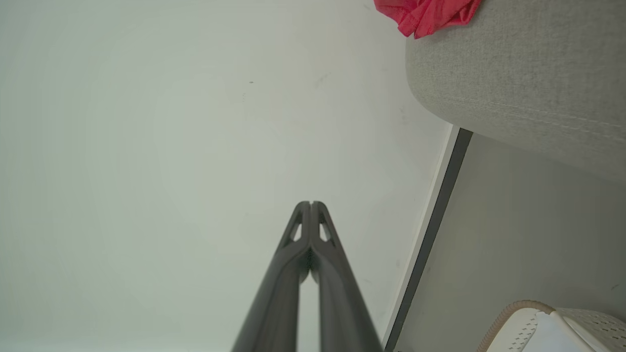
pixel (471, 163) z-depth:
675 mm
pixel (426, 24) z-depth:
246 mm
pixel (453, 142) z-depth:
660 mm
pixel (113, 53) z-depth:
561 mm
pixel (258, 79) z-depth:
593 mm
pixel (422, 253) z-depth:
780 mm
